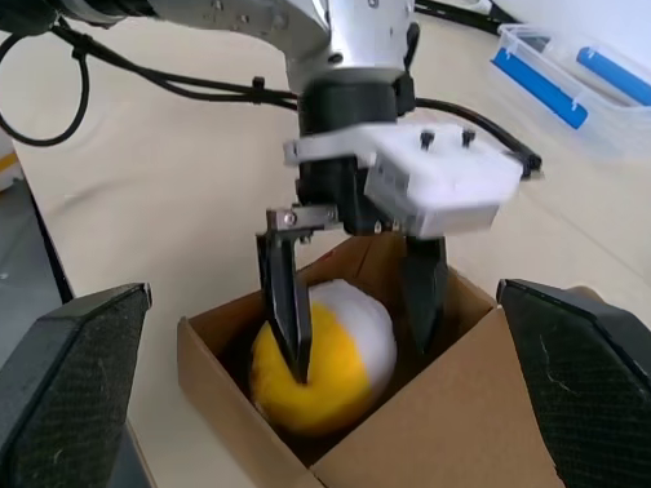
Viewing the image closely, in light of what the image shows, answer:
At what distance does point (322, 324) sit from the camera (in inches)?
9.45

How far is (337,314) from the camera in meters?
0.243

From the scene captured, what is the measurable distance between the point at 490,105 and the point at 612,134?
0.132 m

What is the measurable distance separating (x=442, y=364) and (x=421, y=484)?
2.06 inches

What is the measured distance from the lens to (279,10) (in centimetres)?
21.6

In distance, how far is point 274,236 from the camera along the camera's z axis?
223 mm

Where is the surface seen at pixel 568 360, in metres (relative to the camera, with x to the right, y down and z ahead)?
(0.037, 0.018, 0.079)

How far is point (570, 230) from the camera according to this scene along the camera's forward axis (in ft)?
1.436

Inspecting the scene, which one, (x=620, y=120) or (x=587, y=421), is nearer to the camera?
(x=587, y=421)

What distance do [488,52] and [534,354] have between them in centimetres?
67.8

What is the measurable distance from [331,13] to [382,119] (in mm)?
50

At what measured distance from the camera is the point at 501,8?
84.0cm

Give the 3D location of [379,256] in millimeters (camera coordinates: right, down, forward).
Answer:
(30, 7, 293)

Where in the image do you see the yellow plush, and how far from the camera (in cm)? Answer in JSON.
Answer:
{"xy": [323, 358], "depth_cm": 23.3}

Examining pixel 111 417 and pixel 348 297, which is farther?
pixel 348 297

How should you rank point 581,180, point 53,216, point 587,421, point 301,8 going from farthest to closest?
point 581,180
point 53,216
point 301,8
point 587,421

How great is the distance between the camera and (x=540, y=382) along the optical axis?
3.45 inches

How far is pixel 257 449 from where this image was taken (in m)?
0.217
